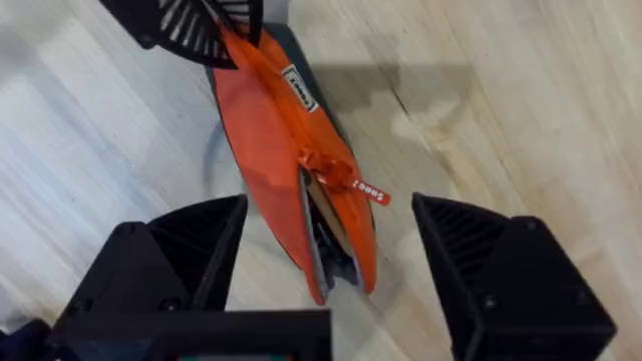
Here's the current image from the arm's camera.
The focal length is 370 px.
**How far apart, point to point, are the bag seen at (x=271, y=119) and point (x=574, y=58) in inches? A rough figure will do. Digits only.**
11

**Does point (x=96, y=189) lie farther from the camera than the bag seen at (x=271, y=119)? Write 1 for yes and 0 for no.**
1

**Measure how far point (x=96, y=189) and point (x=445, y=71) are from each other. In inches, please. A rough figure will do. Digits only.**
13

**Not the pixel distance, the real one: how far is point (x=103, y=26) from point (x=288, y=270) in inches? A rough figure will do. Digits only.**
10

